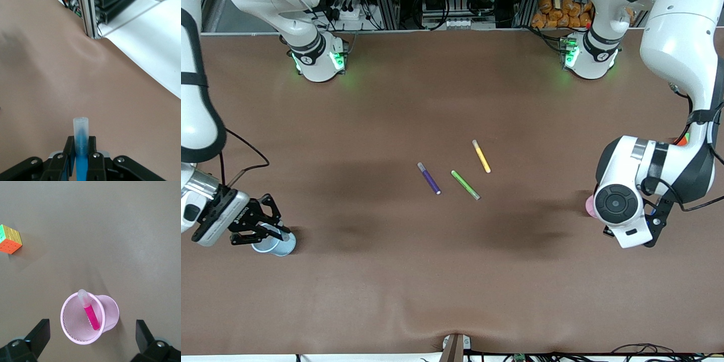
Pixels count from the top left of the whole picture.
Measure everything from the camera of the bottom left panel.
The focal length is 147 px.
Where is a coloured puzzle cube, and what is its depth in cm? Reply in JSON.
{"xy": [6, 238], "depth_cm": 43.6}
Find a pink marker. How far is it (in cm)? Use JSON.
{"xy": [91, 314], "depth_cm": 28.1}
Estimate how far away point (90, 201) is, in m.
0.407
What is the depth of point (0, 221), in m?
0.556
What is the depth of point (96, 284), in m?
0.360
